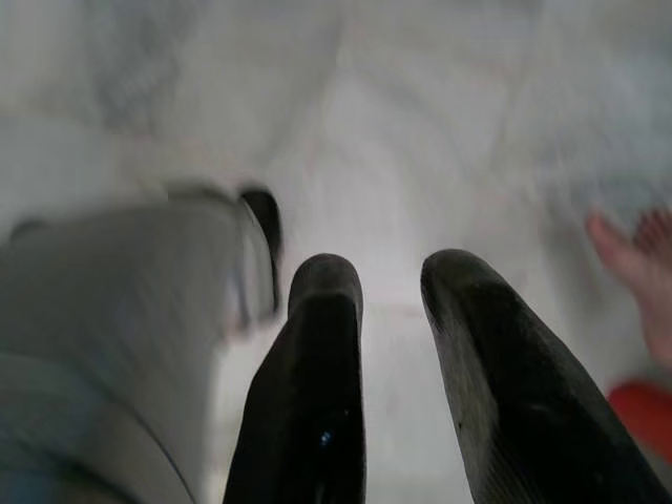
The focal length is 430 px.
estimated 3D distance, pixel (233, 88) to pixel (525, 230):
49.8 centimeters
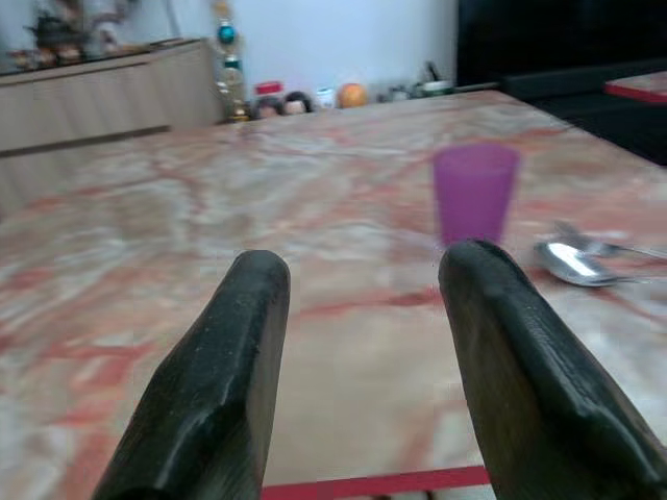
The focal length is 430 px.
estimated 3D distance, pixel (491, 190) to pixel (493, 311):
28.2 centimeters
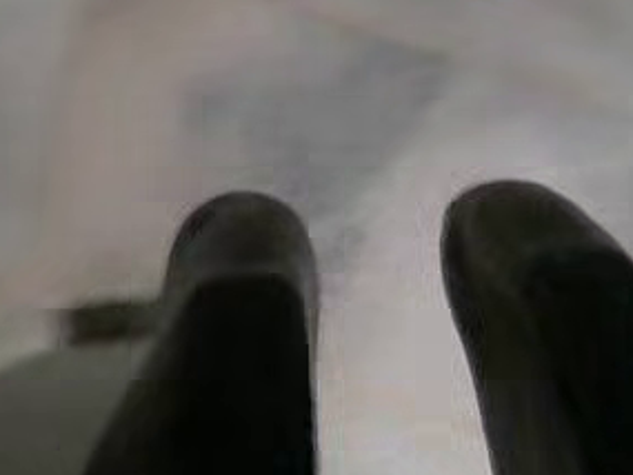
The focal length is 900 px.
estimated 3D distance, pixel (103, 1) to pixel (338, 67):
17.5 centimeters
